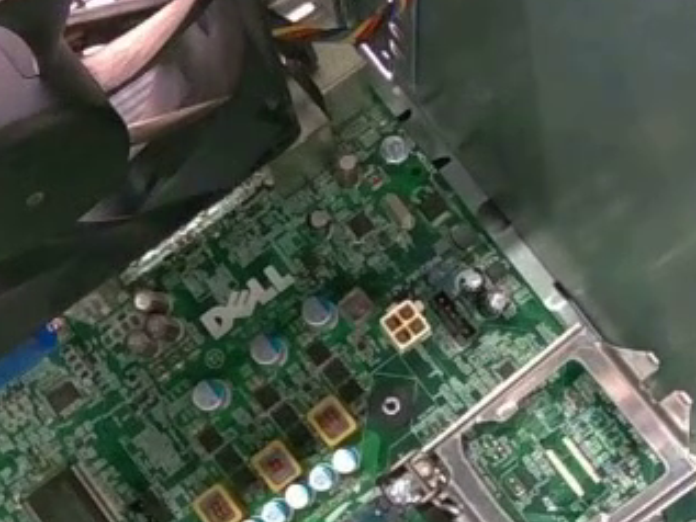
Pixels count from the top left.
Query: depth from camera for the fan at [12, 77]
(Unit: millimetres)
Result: 131 mm.
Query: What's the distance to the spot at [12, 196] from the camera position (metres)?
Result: 0.140 m.
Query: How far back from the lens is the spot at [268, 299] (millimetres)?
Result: 237 mm.
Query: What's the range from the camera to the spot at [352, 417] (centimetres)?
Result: 22.2 cm.
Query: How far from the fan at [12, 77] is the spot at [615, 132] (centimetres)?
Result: 9.6 cm.
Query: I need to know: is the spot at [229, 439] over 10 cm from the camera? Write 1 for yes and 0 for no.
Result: 1
